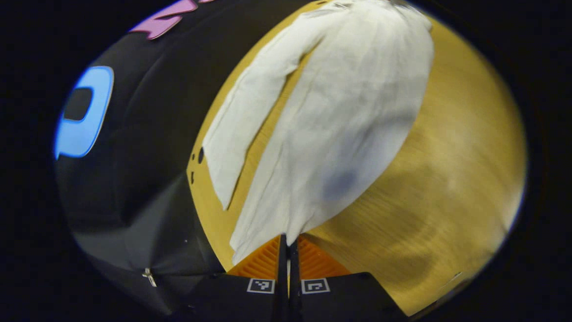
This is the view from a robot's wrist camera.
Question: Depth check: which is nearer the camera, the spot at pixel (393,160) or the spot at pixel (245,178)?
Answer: The spot at pixel (393,160).

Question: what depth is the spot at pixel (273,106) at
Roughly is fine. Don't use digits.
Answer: Twenty centimetres.

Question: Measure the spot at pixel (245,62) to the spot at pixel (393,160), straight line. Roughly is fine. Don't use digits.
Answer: Forty-five centimetres.

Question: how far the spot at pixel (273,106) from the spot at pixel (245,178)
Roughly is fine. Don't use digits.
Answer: Twelve centimetres.

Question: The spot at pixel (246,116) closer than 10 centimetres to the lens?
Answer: No.

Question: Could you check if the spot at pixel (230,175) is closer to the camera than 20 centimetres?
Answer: No.

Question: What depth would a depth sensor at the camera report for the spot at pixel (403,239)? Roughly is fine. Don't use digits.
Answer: Seven centimetres.

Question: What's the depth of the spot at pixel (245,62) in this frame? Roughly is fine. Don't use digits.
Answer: Thirty-five centimetres.

